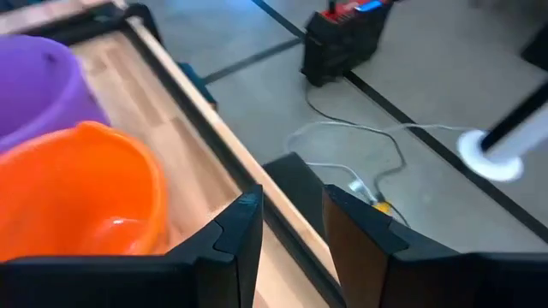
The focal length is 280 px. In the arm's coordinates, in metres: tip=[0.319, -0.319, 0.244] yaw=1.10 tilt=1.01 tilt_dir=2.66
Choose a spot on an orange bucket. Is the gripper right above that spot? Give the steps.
Orange bucket: at (84, 206)
Where the gripper would land: (278, 303)
Offset right in the image ≈ -0.215 m
Offset up in the image ≈ 0.085 m
Image right, in the arm's axes = (cos(yaw), sin(yaw)) = (cos(1.10), sin(1.10)) = (0.454, 0.891)
Image up, in the arm's axes = (-sin(yaw), cos(yaw)) = (-0.891, 0.454)
Move = offset right × image right + offset up × image up = -0.215 × (0.454, 0.891) + 0.085 × (-0.891, 0.454) = (-0.173, -0.153) m
Goal = tip + move = (0.319, -0.319) + (-0.173, -0.153) = (0.146, -0.472) m
Length of the move = √((-0.173)² + (-0.153)²) = 0.231 m
Lined up (within 0.02 m)? 0.231 ≥ 0.02, so no
